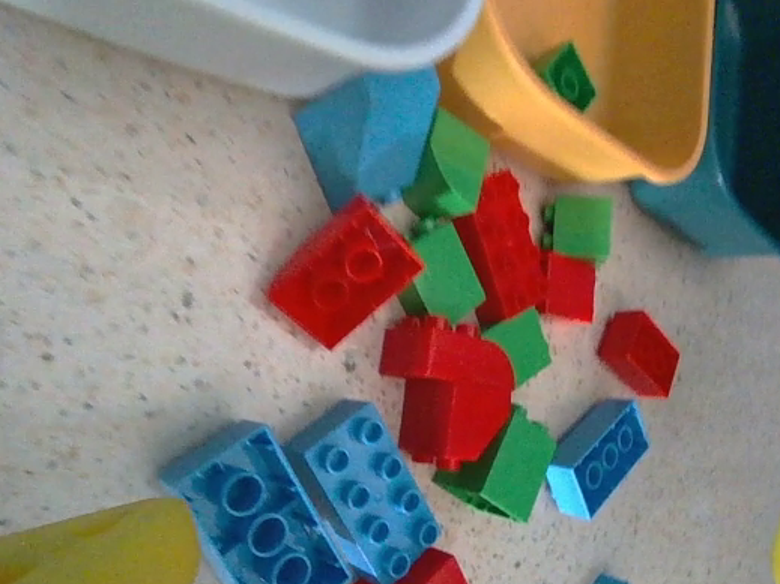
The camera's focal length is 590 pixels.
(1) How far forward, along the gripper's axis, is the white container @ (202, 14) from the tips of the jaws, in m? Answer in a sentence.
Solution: Ignoring sideways offset, the white container @ (202, 14) is ahead of the fingertips along the gripper's pointing direction by 0.087 meters.
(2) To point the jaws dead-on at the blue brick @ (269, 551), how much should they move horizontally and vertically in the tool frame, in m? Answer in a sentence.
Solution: The alignment correction needed for the blue brick @ (269, 551) in the tool frame is 0.067 meters to the left and 0.075 meters down.
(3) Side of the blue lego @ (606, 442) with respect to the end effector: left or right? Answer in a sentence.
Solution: From the hand's current position, the blue lego @ (606, 442) is to the right.
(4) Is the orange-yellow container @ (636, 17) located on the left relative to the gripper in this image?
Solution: nope
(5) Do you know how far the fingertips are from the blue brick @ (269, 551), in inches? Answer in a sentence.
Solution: The distance from the fingertips to the blue brick @ (269, 551) is 4.6 inches.
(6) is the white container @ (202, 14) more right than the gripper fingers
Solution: nope
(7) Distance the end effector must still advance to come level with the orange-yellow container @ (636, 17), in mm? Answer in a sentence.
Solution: Depth-wise, along the approach, the orange-yellow container @ (636, 17) lies in front of the fingers by 316 millimeters.
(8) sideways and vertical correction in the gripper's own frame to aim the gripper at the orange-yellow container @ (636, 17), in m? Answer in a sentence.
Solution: The in-plane displacement from the gripper axis to the orange-yellow container @ (636, 17) amounts to 0.087 meters to the right and 0.075 meters up.
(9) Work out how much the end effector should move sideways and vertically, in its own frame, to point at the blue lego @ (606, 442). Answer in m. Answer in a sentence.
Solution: To center the blue lego @ (606, 442) on the tool axis, the gripper moves 0.065 meters to the right and 0.128 meters down.
